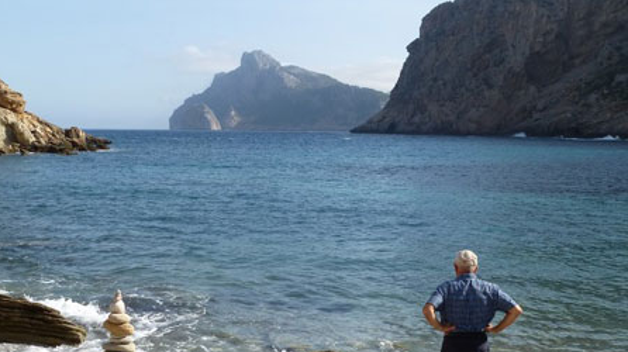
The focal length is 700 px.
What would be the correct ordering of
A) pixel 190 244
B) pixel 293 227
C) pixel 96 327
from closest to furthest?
pixel 96 327 < pixel 190 244 < pixel 293 227

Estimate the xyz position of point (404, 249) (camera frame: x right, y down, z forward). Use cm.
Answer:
(307, 254, 2423)

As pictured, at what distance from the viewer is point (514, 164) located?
67965 millimetres

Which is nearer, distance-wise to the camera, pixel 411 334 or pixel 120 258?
pixel 411 334

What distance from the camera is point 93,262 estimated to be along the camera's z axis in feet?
68.6

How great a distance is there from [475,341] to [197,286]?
11.1 meters

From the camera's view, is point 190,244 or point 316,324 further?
point 190,244

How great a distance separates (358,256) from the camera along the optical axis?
2294 cm

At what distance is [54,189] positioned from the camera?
134 feet

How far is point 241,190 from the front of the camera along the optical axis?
45.3 meters

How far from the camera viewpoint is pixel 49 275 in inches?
746

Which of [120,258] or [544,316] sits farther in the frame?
[120,258]

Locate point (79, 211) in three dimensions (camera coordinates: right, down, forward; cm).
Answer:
(-1106, 168, 3211)

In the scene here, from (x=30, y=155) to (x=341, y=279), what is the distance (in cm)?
5860

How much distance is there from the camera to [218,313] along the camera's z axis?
617 inches

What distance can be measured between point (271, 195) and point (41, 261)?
22933 millimetres

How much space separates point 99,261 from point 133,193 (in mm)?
20941

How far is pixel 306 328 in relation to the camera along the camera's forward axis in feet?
48.2

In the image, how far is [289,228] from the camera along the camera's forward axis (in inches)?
1139

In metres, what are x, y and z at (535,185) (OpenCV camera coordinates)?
(14.45, 0.66, 47.64)

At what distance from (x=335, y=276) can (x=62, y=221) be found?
14590mm

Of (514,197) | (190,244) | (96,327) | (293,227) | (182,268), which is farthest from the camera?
(514,197)

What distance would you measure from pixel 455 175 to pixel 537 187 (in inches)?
455
